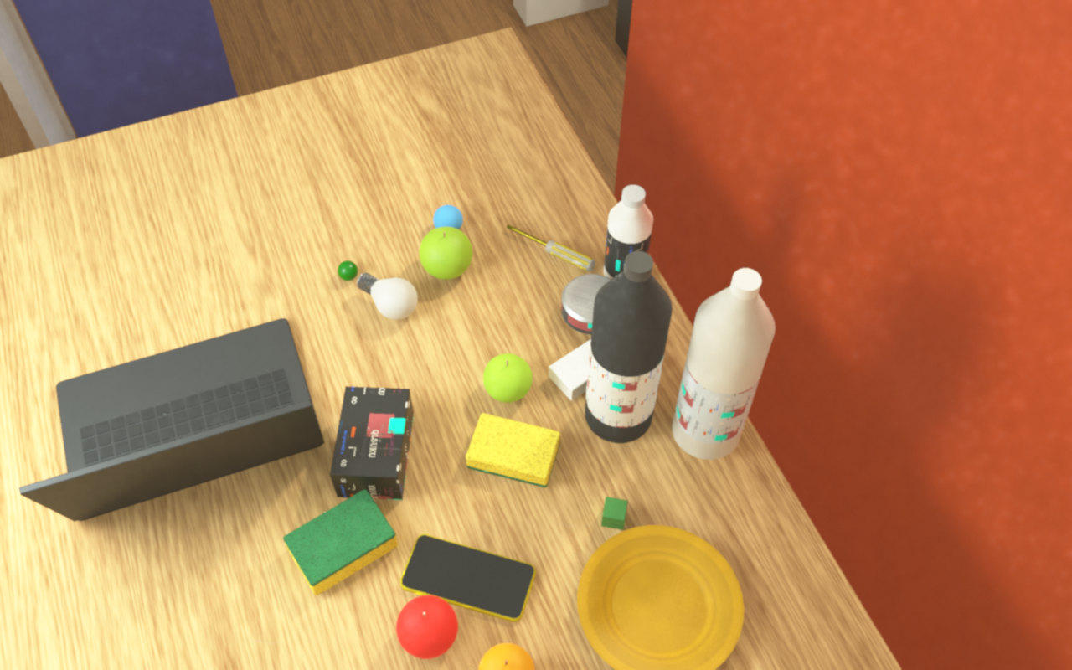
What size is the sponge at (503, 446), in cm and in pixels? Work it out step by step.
True span ≈ 10.6 cm
Endpoints: (472, 439), (554, 460)
Span in the image = √((554 - 472)² + (460 - 439)²) = 85 px
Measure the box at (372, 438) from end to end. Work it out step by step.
True span ≈ 13.0 cm
Endpoints: (366, 489), (379, 388)
Span in the image = √((379 - 366)² + (489 - 388)²) = 102 px
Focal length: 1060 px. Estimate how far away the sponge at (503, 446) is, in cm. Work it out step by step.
Distance = focal length × true span / span in the image = 1060 × 10.6 / 85 = 132.2 cm
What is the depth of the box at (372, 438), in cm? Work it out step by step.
Distance = focal length × true span / span in the image = 1060 × 13.0 / 102 = 135.1 cm
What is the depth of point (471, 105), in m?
1.708
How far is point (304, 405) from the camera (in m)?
1.157
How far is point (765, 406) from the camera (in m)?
1.905
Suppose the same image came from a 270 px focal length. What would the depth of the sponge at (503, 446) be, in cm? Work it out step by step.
Distance = focal length × true span / span in the image = 270 × 10.6 / 85 = 33.7 cm
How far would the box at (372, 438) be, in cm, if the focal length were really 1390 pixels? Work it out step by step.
Distance = focal length × true span / span in the image = 1390 × 13.0 / 102 = 177.2 cm
